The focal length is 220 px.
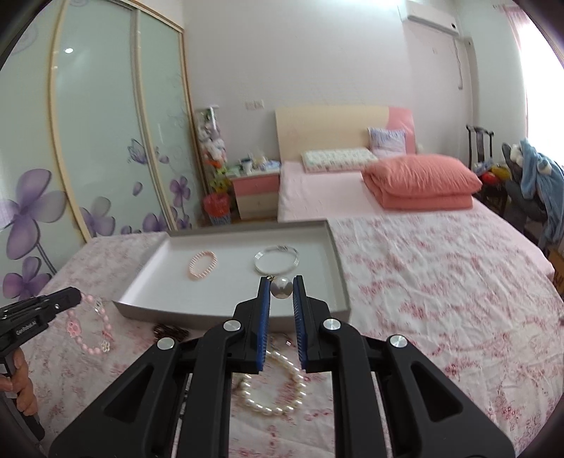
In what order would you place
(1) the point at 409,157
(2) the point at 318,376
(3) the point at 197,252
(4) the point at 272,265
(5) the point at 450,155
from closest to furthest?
(2) the point at 318,376 < (4) the point at 272,265 < (3) the point at 197,252 < (1) the point at 409,157 < (5) the point at 450,155

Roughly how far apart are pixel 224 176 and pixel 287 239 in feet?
6.132

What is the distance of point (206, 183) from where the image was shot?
236.7 centimetres

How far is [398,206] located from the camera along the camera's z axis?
1.080 m

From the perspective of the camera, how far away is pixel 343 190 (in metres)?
1.396

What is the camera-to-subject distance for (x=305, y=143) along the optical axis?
2.060 metres

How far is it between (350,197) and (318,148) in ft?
3.286

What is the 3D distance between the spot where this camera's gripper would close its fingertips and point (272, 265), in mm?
211

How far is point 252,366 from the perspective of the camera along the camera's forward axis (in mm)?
60

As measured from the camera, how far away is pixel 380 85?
1765 millimetres

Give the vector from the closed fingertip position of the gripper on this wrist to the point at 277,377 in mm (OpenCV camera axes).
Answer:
(-5, 112, 52)

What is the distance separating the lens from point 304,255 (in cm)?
35.3

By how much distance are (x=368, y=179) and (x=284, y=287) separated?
1482 mm

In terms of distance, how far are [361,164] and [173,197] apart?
5.343ft

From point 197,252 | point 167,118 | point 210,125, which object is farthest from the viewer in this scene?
point 210,125

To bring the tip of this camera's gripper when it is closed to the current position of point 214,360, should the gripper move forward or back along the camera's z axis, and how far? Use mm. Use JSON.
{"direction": "back", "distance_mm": 74}

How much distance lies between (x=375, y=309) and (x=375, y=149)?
2053mm

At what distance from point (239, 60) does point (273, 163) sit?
120.1 cm

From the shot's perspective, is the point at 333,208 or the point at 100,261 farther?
the point at 333,208

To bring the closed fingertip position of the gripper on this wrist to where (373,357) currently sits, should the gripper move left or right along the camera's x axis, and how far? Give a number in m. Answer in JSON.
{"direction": "right", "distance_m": 0.030}

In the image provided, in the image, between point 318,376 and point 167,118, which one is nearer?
point 318,376

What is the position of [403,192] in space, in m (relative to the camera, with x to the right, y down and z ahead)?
(0.645, -0.194, 1.011)

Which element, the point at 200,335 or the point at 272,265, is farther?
the point at 272,265

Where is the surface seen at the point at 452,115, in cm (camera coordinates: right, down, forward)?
(212.8, -140.8, 179.2)

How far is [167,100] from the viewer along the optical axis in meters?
1.513

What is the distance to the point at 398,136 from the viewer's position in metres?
1.861

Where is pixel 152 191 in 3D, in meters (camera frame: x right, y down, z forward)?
(-0.975, -0.285, 1.421)
